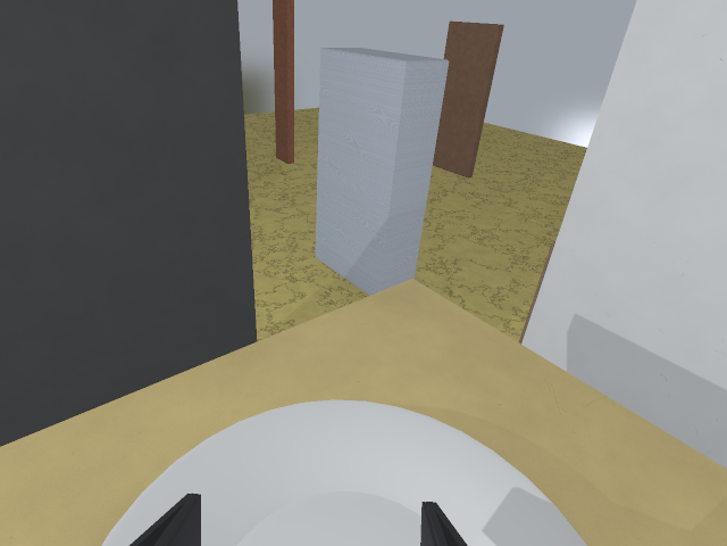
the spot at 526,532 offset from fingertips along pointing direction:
2.4 in.
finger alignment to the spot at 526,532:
Right by 3.5 in; down by 1.6 in.
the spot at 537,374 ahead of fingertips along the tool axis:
6.8 in.
